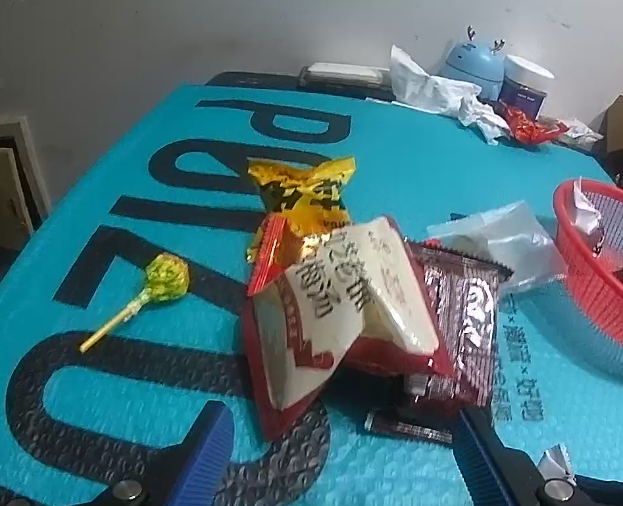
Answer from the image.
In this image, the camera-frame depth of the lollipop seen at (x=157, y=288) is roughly 21.1 centimeters.
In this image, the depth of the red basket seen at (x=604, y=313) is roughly 21.7 centimeters.
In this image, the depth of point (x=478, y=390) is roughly 16.7 centimeters.
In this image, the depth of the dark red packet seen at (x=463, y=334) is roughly 17.8 centimeters.
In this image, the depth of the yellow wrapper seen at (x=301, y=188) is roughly 24.9 centimeters.
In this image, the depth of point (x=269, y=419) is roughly 16.5 centimeters.
